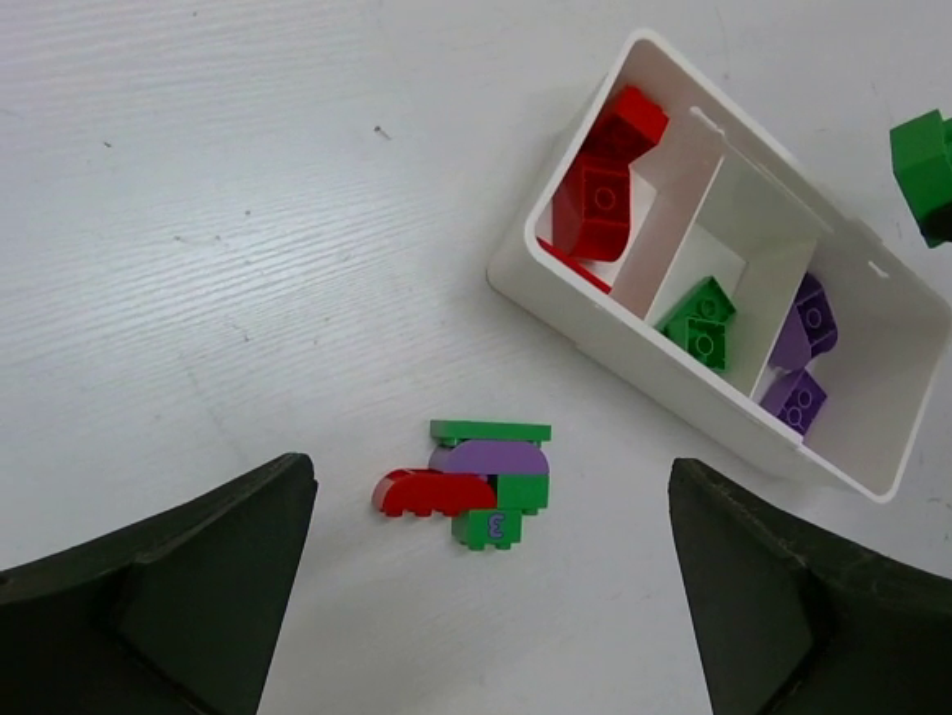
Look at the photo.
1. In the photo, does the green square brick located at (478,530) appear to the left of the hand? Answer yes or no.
Yes.
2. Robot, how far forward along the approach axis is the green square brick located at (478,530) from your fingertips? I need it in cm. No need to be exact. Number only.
9
